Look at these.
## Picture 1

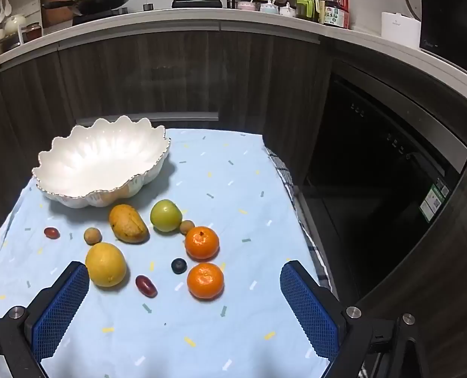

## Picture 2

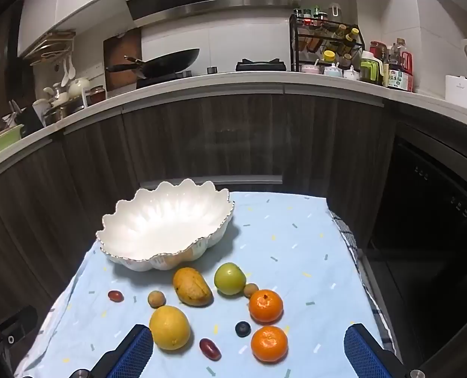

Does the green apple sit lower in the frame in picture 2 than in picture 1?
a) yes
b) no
a
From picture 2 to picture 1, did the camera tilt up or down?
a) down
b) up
a
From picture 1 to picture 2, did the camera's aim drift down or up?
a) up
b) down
a
